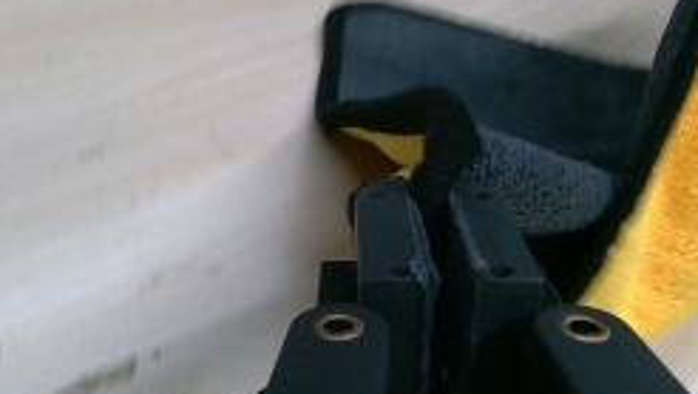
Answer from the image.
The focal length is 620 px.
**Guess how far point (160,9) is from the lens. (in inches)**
11.5 inches

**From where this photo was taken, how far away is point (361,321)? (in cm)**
7.3 centimetres

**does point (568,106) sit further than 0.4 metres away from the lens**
no

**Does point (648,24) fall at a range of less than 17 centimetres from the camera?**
no

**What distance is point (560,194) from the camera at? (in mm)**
167 millimetres

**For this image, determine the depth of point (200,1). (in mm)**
304 millimetres

